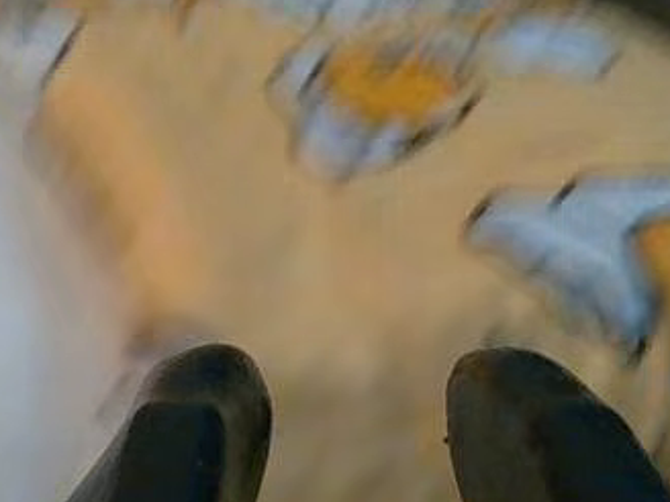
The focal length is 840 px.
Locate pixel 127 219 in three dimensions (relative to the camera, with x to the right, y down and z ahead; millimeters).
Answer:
(-92, -14, 363)

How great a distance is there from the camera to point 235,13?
65.3 cm

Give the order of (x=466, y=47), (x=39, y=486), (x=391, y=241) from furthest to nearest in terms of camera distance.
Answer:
(x=466, y=47), (x=391, y=241), (x=39, y=486)

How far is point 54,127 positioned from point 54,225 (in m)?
0.079

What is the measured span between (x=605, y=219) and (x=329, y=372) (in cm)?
24.2

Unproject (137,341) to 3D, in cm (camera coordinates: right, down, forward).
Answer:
(-7.7, 3.6, 31.8)

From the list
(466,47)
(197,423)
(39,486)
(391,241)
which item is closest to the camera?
(197,423)

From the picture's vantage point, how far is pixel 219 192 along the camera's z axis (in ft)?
1.294

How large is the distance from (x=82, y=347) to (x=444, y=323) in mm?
156

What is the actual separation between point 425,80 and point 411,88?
0.020 metres

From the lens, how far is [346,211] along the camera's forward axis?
0.420 m

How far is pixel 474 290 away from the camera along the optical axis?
396mm

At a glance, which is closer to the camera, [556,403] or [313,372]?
[556,403]

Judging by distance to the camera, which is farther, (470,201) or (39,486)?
(470,201)

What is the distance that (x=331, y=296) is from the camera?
353 millimetres

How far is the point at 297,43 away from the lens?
0.623m

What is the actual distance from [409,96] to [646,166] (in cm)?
16.6

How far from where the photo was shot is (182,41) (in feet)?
1.872

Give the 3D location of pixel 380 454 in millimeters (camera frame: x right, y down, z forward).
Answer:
(18, 82, 332)

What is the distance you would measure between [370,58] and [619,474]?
0.579 metres

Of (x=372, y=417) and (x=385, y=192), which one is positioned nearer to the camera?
(x=372, y=417)

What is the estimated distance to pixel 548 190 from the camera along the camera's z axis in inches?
19.67

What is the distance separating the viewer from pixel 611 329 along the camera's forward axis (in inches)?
16.68
